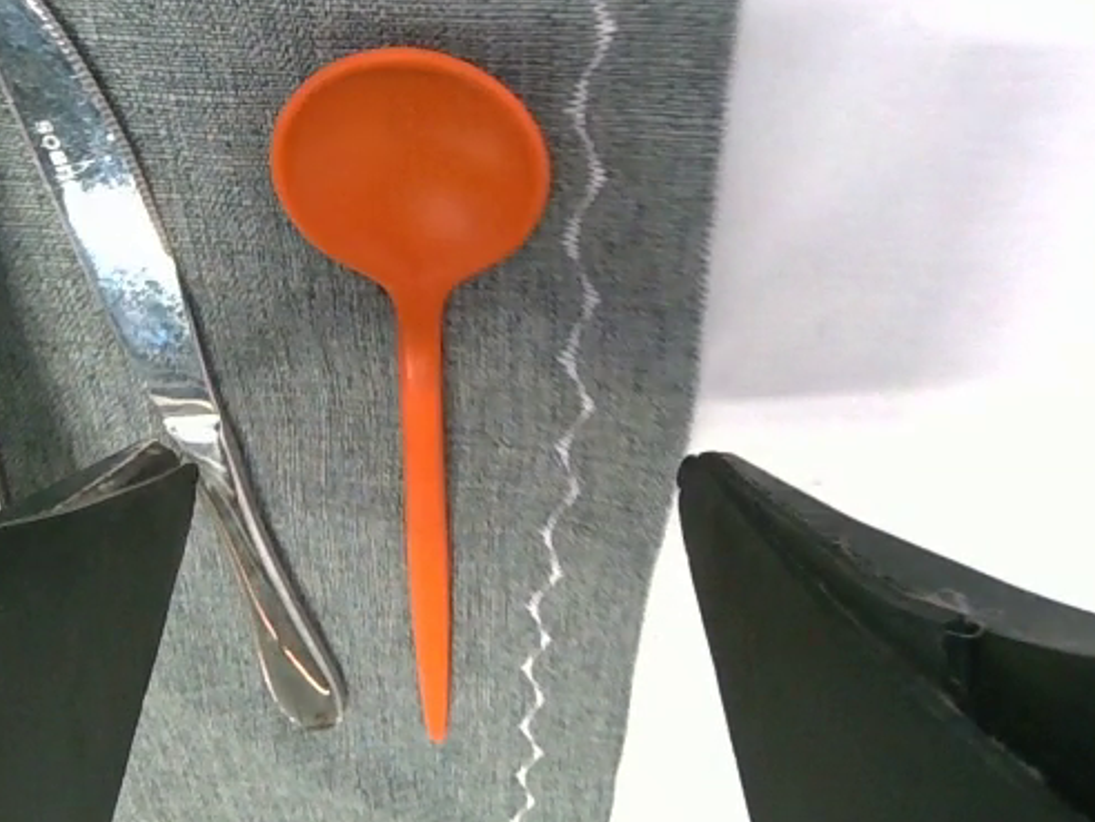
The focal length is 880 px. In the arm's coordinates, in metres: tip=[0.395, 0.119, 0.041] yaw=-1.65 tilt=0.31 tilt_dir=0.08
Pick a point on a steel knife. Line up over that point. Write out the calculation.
Steel knife: pixel (132, 270)
Where the gripper would land: (435, 422)
Gap right in the image ≈ -0.053 m
Gap up in the image ≈ 0.027 m
Image right, in the arm's axes = (cos(yaw), sin(yaw)) = (cos(-1.65), sin(-1.65)) = (-0.079, -0.997)
Image up, in the arm's axes = (-sin(yaw), cos(yaw)) = (0.997, -0.079)
Move = gap right × image right + gap up × image up = -0.053 × (-0.079, -0.997) + 0.027 × (0.997, -0.079) = (0.031, 0.051) m
Target = tip + move = (0.395, 0.119) + (0.031, 0.051) = (0.426, 0.170) m
Length of the move = √(0.031² + 0.051²) = 0.060 m
Already lined up (within 0.02 m)? 0.060 ≥ 0.02, so no
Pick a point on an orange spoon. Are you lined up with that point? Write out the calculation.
Orange spoon: pixel (412, 183)
Where the gripper would land: (435, 422)
Gap right in the image ≈ -0.004 m
Gap up in the image ≈ 0.047 m
Image right, in the arm's axes = (cos(yaw), sin(yaw)) = (cos(-1.65), sin(-1.65)) = (-0.079, -0.997)
Image up, in the arm's axes = (-sin(yaw), cos(yaw)) = (0.997, -0.079)
Move = gap right × image right + gap up × image up = -0.004 × (-0.079, -0.997) + 0.047 × (0.997, -0.079) = (0.047, 0.000) m
Target = tip + move = (0.395, 0.119) + (0.047, 0.000) = (0.442, 0.119) m
Length of the move = √(0.047² + 0.000²) = 0.047 m
Lined up (within 0.02 m)? 0.047 ≥ 0.02, so no
